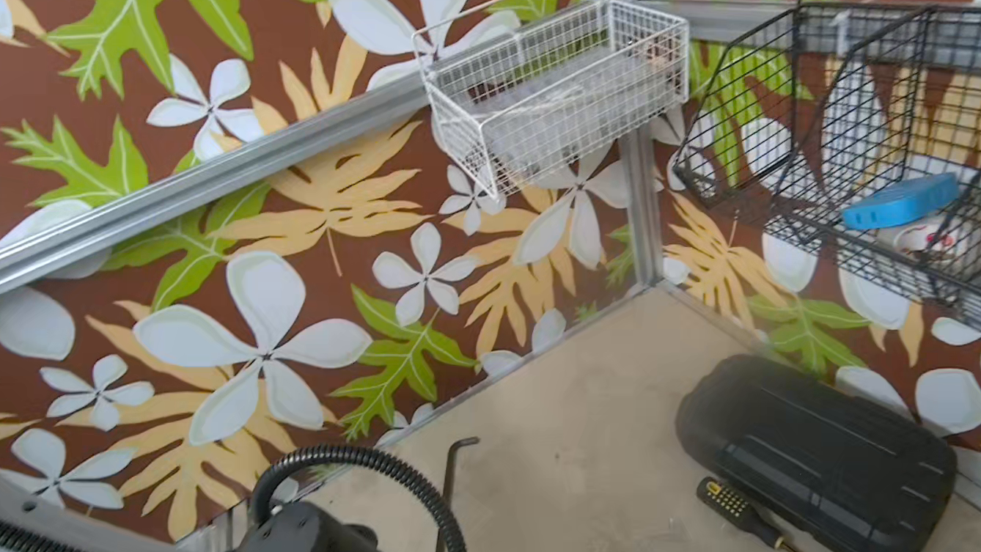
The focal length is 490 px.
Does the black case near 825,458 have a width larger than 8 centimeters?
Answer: yes
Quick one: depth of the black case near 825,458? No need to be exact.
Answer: about 49 centimeters
